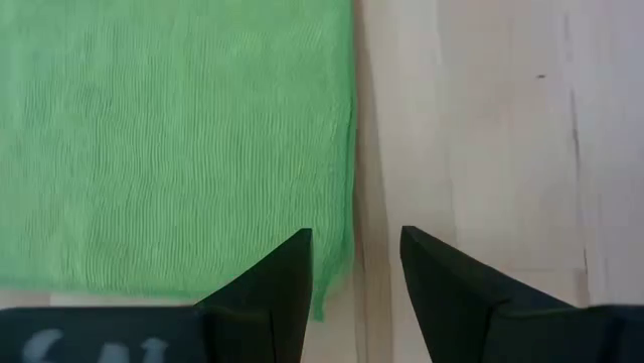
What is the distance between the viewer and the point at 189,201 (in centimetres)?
15.9

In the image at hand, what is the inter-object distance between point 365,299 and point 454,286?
0.073 meters

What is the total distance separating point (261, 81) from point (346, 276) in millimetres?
98

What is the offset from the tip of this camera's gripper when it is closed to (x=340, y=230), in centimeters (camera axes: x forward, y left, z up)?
(2.9, 0.3, 0.0)

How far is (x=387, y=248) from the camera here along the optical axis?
137 millimetres

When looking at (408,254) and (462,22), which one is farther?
(462,22)

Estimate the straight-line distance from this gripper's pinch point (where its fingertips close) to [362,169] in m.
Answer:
0.042

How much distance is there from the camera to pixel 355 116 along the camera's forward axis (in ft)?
0.470

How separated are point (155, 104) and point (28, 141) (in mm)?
87

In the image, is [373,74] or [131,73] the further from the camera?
[131,73]

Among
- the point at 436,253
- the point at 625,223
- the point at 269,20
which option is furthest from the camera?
the point at 269,20

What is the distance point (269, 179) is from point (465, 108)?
0.089 metres

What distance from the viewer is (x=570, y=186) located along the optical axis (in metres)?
0.121

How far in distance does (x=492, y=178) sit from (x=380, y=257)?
0.180ft

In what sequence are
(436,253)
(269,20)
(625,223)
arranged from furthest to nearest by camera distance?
(269,20) > (625,223) > (436,253)

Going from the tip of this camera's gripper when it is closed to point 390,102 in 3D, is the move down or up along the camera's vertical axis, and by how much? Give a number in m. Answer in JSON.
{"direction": "up", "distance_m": 0.055}

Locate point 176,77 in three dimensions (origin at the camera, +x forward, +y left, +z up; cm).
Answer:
(16.8, 7.7, 5.6)

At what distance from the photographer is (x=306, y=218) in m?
0.142

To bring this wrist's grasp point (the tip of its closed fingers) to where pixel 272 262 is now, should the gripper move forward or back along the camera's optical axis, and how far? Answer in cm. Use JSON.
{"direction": "back", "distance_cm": 3.2}

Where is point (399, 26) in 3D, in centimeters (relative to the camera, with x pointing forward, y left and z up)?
(14.3, -3.3, 7.0)

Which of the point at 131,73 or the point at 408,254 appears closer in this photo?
the point at 408,254

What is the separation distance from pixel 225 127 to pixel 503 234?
5.12 inches

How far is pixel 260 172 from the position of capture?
15.0 cm

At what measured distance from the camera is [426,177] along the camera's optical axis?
135mm

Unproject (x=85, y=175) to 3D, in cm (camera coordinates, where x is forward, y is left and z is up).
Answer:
(17.9, 13.3, 0.5)

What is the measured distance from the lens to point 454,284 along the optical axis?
69 mm

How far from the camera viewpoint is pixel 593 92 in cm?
12.2
